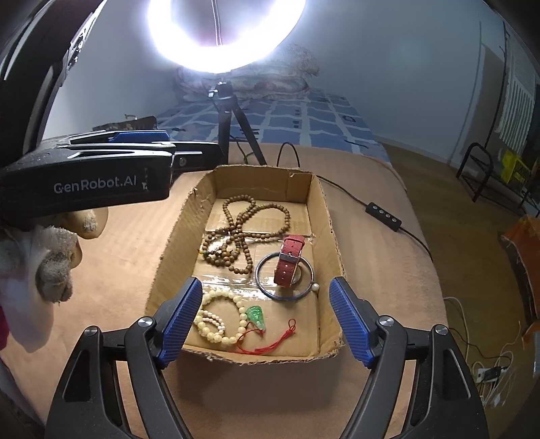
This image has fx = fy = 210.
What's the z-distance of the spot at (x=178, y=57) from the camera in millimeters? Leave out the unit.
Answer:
232
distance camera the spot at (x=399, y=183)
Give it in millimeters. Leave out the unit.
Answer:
416
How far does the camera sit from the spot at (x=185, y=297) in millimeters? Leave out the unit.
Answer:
95
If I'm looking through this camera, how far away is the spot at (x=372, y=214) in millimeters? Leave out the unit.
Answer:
327
